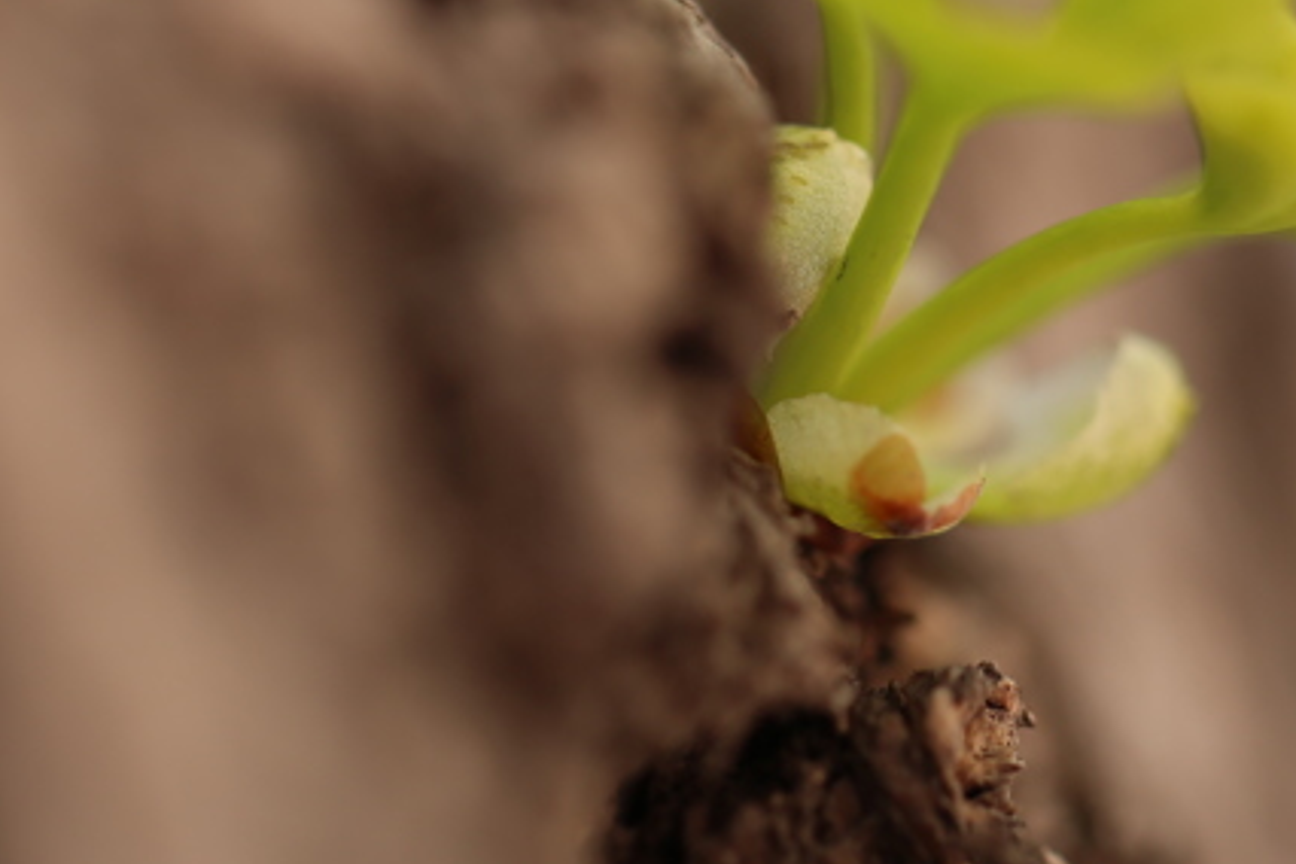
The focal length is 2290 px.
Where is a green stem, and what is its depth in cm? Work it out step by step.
Position in the image: (1020, 293)
Opposite edges: (844, 390), (1194, 199)
Apparent span = √((1194 − 844)² + (390 − 199)²) = 399 px
True span ≈ 1.1 cm
Distance = focal length × true span ÷ apparent span = 2290 × 1.1 ÷ 399 = 6.3 cm
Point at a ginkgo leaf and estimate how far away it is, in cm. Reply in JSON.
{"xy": [1111, 7], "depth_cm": 5.3}
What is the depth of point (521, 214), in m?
0.056
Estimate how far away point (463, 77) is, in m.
0.057
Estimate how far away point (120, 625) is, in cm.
5.3
